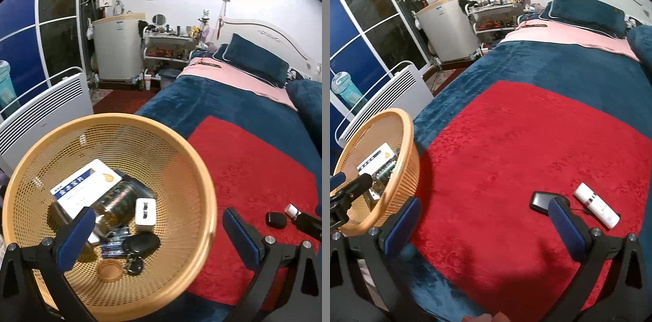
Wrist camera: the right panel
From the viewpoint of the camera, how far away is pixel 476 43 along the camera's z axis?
133.9 cm

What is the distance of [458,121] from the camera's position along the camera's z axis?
327 mm

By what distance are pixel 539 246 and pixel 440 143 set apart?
0.27 m

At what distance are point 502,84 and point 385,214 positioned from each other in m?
0.40

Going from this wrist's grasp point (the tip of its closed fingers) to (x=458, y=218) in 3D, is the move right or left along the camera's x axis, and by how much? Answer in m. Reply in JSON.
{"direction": "left", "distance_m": 0.043}

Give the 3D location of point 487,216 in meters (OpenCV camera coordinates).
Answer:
(-0.005, 0.085, 0.223)

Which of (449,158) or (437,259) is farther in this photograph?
(449,158)

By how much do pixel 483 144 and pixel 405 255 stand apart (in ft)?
0.85

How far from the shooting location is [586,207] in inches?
7.80

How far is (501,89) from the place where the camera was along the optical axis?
14.31 inches

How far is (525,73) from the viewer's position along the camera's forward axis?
0.39 m

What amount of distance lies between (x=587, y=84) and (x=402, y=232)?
1.618 feet

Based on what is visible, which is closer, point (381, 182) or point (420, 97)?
point (381, 182)

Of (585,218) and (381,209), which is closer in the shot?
(381,209)

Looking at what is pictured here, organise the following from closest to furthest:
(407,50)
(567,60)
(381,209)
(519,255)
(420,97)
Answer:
(381,209) → (519,255) → (567,60) → (420,97) → (407,50)

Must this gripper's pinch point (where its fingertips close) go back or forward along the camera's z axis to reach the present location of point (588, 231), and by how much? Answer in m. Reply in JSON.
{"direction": "back", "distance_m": 0.062}

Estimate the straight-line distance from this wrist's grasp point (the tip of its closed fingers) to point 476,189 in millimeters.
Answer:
118

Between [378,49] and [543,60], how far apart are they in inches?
66.19

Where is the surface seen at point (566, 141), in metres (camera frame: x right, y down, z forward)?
(0.141, -0.036, 0.259)

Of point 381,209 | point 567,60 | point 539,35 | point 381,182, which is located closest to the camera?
point 381,209

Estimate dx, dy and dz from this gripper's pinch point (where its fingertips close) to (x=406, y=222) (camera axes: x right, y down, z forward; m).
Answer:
(-0.046, 0.005, -0.050)

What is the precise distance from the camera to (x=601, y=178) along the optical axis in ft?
0.70

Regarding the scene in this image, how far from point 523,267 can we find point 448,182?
185mm

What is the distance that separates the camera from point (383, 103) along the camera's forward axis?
0.76 metres

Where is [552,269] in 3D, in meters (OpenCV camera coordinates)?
(0.091, 0.155, 0.165)

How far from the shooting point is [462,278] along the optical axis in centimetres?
17.6

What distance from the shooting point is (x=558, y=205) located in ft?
0.32
